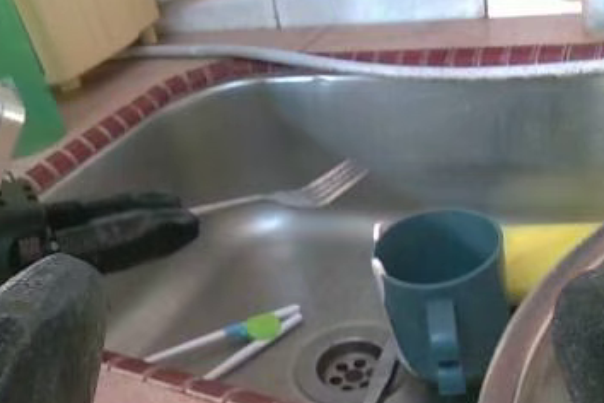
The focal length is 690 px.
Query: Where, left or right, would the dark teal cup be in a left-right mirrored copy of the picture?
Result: left
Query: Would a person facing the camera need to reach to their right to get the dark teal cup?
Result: no
